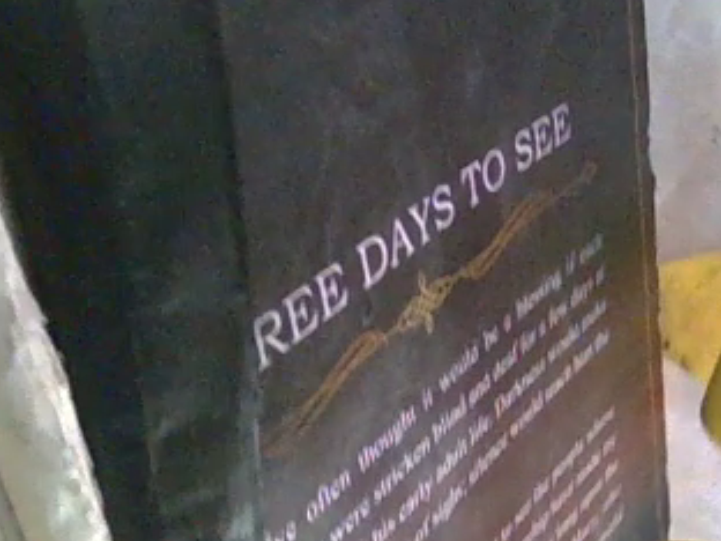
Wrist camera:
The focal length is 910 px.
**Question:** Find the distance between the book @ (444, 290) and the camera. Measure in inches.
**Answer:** It's about 5.0 in away.

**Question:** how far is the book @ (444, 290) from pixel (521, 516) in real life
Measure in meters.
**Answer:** Best guess: 0.049 m.

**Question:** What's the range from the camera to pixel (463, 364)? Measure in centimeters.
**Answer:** About 13.3 cm.

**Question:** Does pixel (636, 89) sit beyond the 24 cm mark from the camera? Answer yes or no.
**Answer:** No.

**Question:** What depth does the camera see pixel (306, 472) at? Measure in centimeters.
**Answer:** Somewhere near 10.9 cm.

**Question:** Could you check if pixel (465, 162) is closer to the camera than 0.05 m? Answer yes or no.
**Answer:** No.

